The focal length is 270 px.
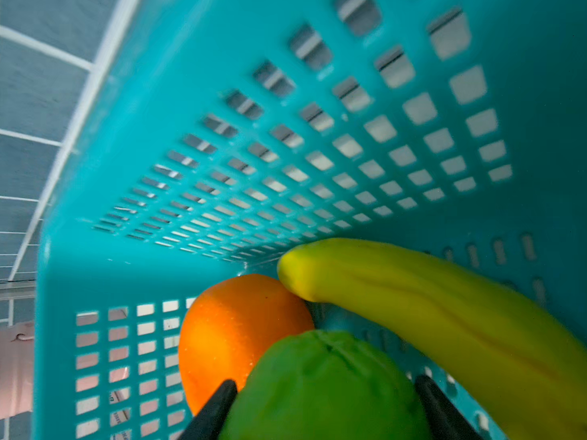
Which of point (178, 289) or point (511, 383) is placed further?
point (178, 289)

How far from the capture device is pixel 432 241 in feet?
0.359

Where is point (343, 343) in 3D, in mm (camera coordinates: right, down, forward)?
(16, 37, 83)

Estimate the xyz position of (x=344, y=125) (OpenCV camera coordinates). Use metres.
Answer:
(0.014, -0.023, 0.073)

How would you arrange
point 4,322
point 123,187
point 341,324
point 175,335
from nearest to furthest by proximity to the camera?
point 123,187, point 341,324, point 175,335, point 4,322

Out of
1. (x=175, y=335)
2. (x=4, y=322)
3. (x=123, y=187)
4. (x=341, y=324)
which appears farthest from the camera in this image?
(x=4, y=322)

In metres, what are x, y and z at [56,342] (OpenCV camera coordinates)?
(-0.125, 0.061, 0.154)

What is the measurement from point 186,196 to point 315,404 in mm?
84

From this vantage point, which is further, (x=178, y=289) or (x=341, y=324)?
(x=178, y=289)

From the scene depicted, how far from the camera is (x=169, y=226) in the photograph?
0.141 metres

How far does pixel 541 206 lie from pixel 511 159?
0.022m

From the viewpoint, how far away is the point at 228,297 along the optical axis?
0.448 ft

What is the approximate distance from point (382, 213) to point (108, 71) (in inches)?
6.76

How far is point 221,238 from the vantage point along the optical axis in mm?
154

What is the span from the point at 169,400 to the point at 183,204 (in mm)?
128

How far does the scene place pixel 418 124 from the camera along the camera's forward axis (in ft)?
0.232

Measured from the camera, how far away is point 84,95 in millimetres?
188

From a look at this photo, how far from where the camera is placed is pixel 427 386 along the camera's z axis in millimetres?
78

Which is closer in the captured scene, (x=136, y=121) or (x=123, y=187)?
(x=136, y=121)

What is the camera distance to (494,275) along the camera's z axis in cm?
9.3

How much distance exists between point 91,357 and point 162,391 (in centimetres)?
4.4

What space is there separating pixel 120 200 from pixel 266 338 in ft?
0.269

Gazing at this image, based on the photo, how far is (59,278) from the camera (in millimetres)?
158
